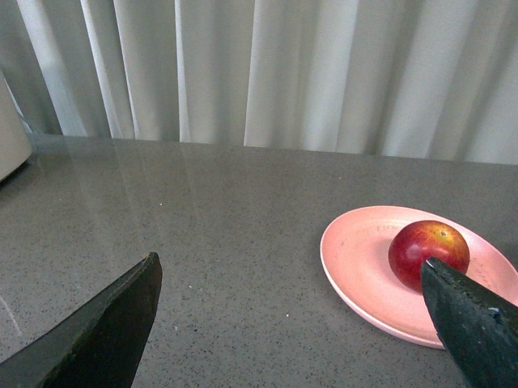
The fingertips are 22 cm off the table.
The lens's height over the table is 29 cm.
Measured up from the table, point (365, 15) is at 27 cm.
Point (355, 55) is 20 cm above the table.
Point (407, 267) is 4 cm above the table.
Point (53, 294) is 0 cm above the table.
